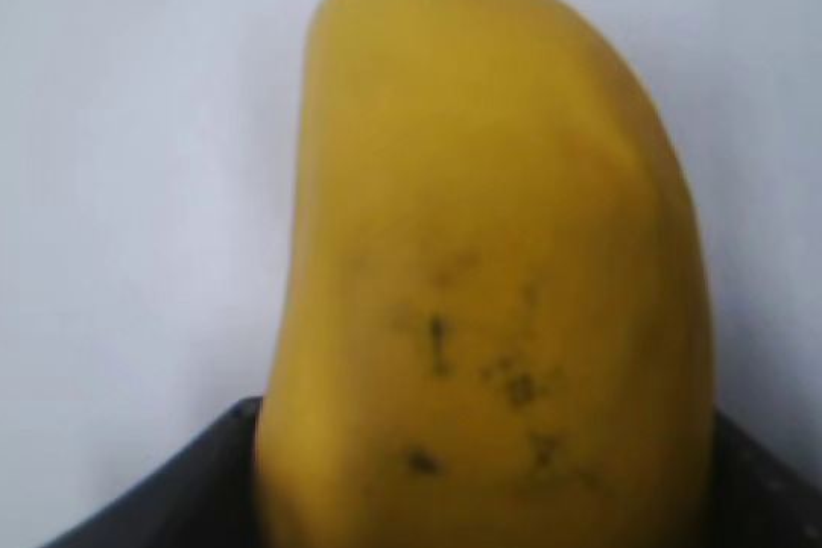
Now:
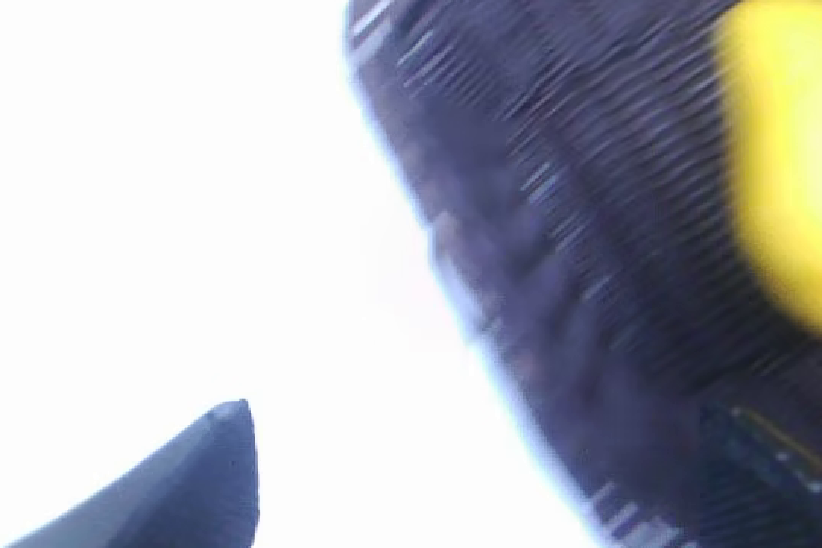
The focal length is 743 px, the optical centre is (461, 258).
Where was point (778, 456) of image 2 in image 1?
on the gripper
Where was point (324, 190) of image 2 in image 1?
out of view
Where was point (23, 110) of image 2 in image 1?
out of view
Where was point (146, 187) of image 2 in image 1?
out of view
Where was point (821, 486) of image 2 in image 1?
on the gripper
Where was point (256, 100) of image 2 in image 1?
out of view
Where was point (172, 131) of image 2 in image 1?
out of view
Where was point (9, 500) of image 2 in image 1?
out of view
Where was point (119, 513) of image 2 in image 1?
on the gripper
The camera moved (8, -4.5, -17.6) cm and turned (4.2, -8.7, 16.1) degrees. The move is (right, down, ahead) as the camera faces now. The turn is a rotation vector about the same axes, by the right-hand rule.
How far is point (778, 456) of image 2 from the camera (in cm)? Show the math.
Same point in image 1: it moves with the camera, so can't triangulate
Depth by eye ≈ 9.7 cm
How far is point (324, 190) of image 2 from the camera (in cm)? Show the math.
Same point in image 1: out of view, so can't triangulate
Depth by eye ≈ 28.0 cm
